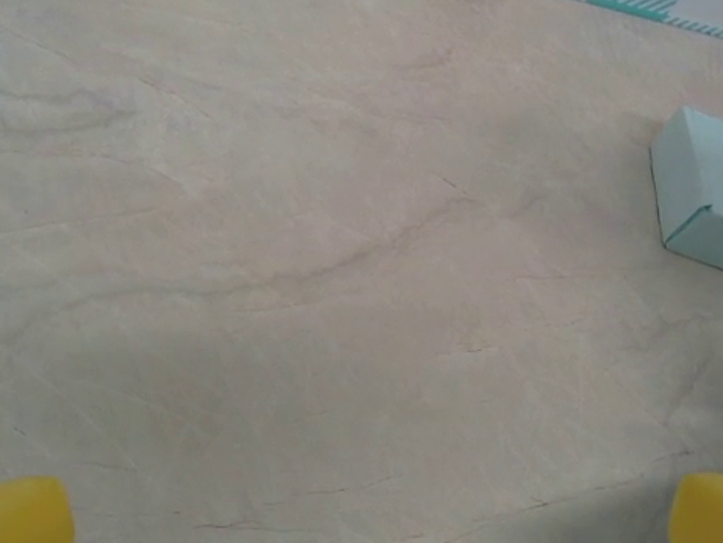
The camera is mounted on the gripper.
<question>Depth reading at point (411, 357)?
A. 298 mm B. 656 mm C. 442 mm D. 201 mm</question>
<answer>A</answer>
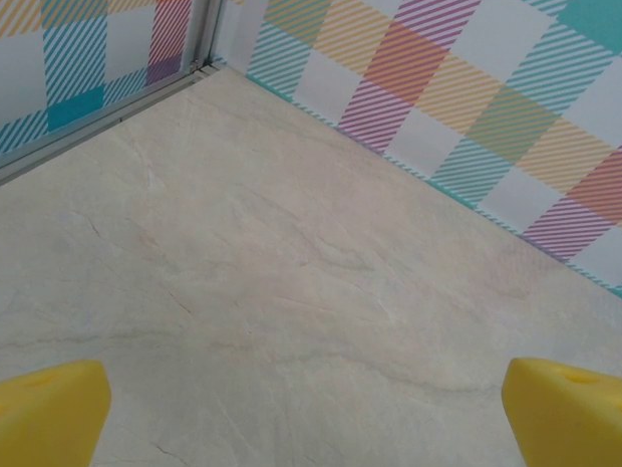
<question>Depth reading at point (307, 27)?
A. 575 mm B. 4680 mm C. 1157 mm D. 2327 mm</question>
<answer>A</answer>
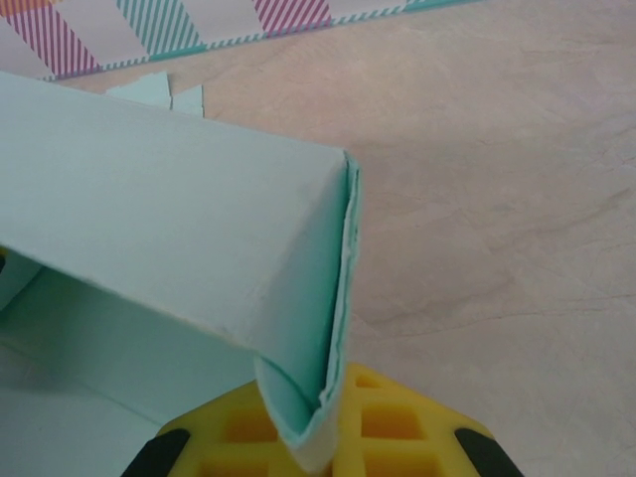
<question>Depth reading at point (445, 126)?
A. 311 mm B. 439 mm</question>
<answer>A</answer>
